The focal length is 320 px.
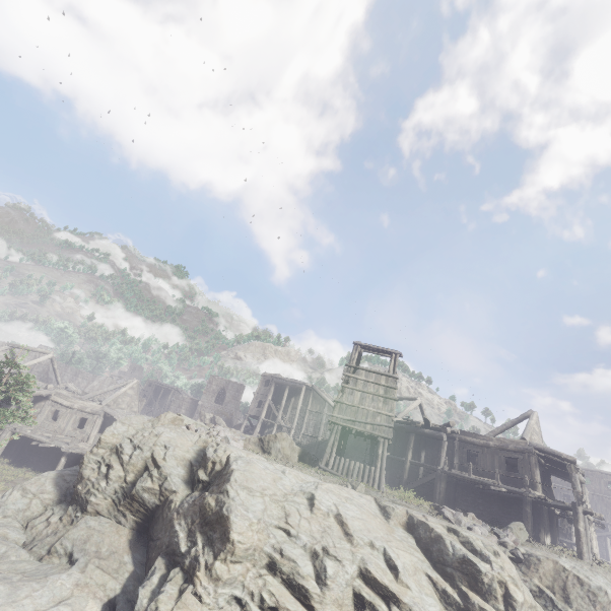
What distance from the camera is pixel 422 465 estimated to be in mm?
22781

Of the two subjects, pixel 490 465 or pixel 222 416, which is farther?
pixel 222 416

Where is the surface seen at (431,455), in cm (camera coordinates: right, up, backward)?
(959, -1159, -2490)

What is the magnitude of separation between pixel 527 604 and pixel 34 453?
107 feet

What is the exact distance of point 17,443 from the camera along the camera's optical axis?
84.4 ft

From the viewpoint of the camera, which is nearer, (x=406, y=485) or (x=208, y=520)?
(x=208, y=520)

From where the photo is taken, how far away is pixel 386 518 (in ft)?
42.3

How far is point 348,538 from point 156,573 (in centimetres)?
613

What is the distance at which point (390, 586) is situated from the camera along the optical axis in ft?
32.8

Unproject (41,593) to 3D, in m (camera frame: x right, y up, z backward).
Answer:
(-7.67, -8.41, -9.30)

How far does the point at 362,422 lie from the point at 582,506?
40.4 feet

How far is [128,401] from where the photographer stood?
32.2 meters

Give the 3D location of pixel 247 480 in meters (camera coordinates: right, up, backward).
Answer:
(-2.09, -6.33, -11.55)

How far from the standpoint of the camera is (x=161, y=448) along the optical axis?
14.3m

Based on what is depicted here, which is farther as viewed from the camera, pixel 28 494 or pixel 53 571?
pixel 28 494

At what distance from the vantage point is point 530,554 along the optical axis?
13.2 meters

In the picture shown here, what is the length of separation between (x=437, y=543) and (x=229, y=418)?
4454cm

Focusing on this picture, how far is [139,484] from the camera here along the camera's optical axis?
12810mm

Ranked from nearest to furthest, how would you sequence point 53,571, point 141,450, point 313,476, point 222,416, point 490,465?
point 53,571 → point 141,450 → point 313,476 → point 490,465 → point 222,416

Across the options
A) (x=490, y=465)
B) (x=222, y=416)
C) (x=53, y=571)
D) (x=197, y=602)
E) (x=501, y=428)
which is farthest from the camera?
(x=222, y=416)

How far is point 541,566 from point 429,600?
5398 millimetres

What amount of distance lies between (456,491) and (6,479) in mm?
30599

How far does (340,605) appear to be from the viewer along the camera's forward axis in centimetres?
963
